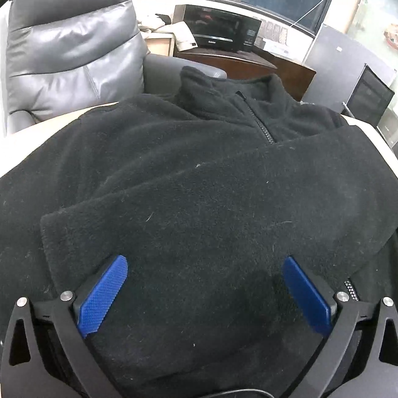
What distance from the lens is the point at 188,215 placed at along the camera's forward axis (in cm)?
12.0

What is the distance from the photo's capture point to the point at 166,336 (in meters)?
0.087

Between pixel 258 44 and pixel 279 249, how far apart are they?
5.388ft

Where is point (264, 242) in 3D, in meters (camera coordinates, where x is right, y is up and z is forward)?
(0.042, -0.028, 0.115)

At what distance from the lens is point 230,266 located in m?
0.109

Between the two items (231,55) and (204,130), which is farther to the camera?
(231,55)

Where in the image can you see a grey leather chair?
[71, 55]

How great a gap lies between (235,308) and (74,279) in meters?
0.103

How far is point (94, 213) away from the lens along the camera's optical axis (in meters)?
0.115

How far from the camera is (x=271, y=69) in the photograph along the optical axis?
1.030 meters

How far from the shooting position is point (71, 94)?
1.602 feet

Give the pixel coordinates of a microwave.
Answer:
[223,27]

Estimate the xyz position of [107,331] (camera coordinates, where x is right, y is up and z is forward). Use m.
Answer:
(-0.056, -0.078, 0.083)

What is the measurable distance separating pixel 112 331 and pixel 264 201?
5.18 inches

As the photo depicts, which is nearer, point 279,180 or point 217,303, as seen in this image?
point 217,303

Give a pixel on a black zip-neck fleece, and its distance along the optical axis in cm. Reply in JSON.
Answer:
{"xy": [215, 190], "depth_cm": 12.8}

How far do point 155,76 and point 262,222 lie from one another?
0.808 meters

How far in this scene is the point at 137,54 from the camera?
2.022 ft

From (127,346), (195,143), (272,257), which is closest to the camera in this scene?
(127,346)

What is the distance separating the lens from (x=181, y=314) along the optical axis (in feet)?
0.310
